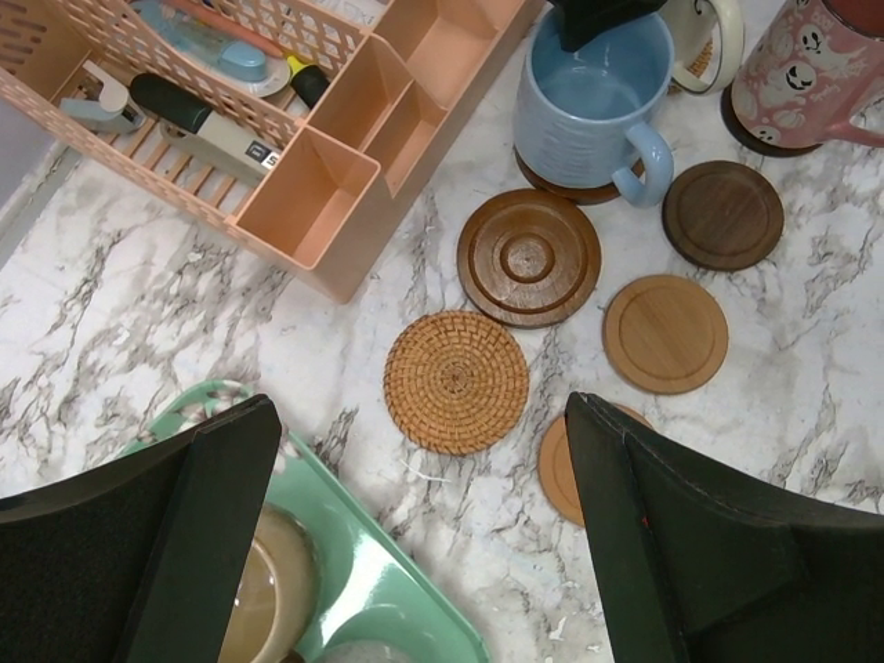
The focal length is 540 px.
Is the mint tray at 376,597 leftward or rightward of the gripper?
left
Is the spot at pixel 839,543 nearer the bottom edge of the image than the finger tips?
yes
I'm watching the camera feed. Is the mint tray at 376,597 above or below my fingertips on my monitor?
below
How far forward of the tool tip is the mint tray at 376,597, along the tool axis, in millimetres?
21
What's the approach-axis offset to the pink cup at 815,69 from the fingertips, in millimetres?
264
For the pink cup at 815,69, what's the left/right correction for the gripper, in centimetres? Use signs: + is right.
24.3
